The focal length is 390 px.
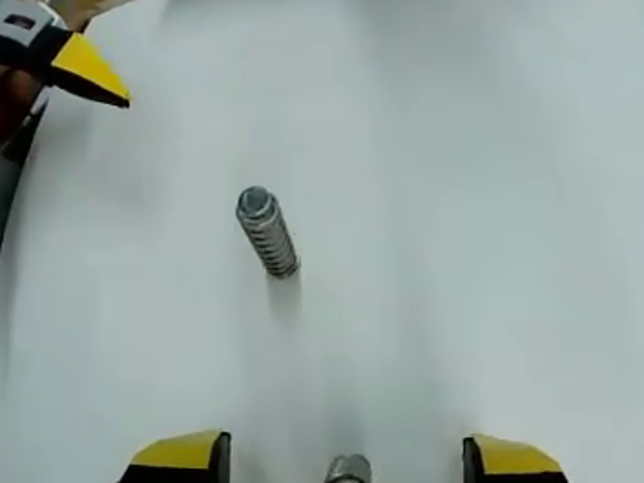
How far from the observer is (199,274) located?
0.603ft

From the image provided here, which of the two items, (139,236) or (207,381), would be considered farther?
(139,236)

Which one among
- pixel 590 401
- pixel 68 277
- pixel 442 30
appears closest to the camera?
pixel 590 401

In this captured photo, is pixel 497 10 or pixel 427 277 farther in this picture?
pixel 497 10

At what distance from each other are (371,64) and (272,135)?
0.286 ft

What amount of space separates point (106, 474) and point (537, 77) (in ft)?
1.187

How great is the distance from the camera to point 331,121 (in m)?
0.219

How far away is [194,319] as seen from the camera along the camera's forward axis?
17.4cm

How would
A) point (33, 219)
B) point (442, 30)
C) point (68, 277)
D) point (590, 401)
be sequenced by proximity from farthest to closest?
1. point (442, 30)
2. point (33, 219)
3. point (68, 277)
4. point (590, 401)

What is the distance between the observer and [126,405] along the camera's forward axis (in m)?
0.157

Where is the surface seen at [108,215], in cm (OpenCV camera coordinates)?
(-12.8, -1.7, 20.6)

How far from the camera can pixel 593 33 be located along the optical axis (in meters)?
0.262

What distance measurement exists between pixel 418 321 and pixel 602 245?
0.384 ft

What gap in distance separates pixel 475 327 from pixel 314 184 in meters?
0.107

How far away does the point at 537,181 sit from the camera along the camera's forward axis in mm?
192

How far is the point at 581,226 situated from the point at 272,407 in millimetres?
184

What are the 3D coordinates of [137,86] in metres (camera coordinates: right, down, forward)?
(-0.142, -0.122, 0.258)

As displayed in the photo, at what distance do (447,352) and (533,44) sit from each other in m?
0.257

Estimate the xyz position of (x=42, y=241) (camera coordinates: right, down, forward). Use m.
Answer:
(-0.183, -0.004, 0.205)

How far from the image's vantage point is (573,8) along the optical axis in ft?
0.928

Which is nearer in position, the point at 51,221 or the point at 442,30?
the point at 51,221

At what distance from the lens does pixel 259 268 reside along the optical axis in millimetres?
182

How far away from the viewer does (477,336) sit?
0.159 m
